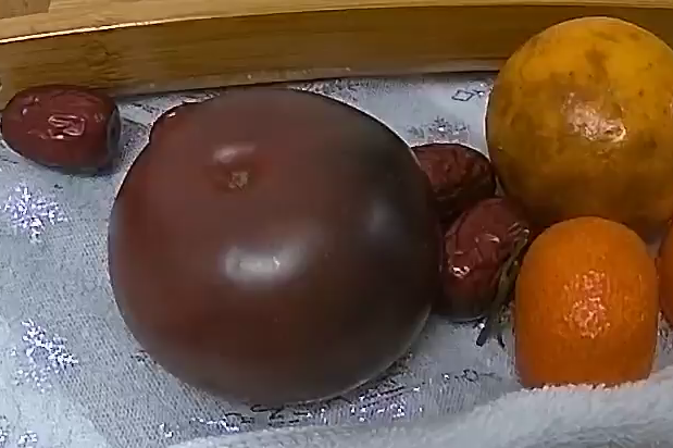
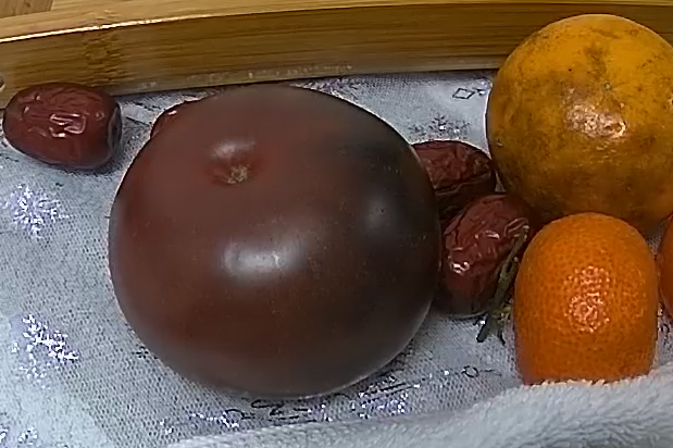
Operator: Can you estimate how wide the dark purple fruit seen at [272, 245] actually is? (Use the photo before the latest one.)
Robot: The physical width of the dark purple fruit seen at [272, 245] comes out to 0.063 m.
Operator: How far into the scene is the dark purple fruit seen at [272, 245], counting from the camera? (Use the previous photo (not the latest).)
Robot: The camera is separated from the dark purple fruit seen at [272, 245] by 0.137 m.
